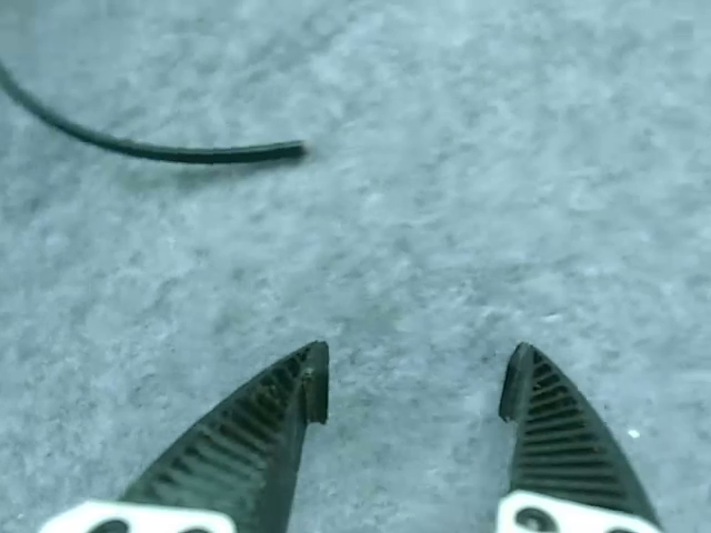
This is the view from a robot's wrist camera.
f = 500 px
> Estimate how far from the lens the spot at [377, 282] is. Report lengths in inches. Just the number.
5
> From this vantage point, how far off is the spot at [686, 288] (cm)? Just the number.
12
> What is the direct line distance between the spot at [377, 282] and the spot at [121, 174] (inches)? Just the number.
3
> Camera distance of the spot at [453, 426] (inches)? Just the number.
5
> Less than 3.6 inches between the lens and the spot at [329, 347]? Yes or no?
No
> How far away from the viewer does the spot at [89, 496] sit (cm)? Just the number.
13
